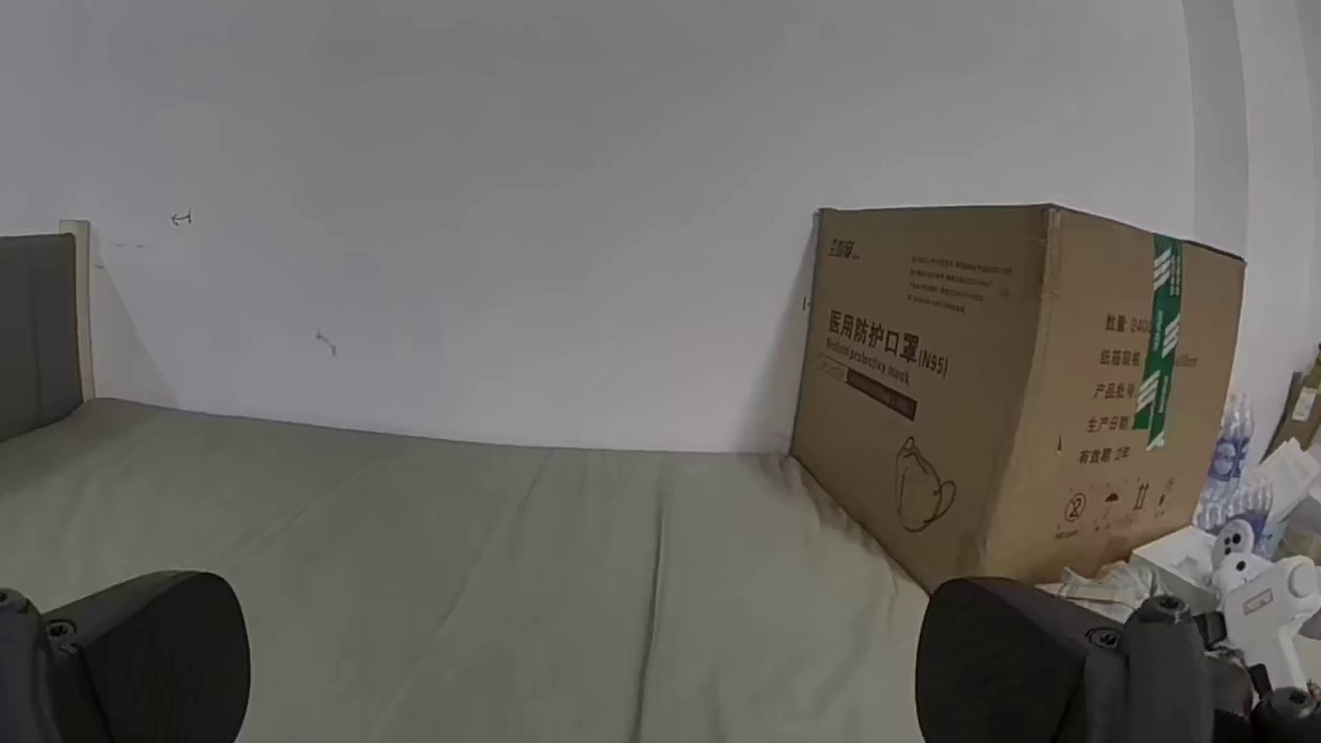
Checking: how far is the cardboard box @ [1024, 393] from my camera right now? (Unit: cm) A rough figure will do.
54 cm.
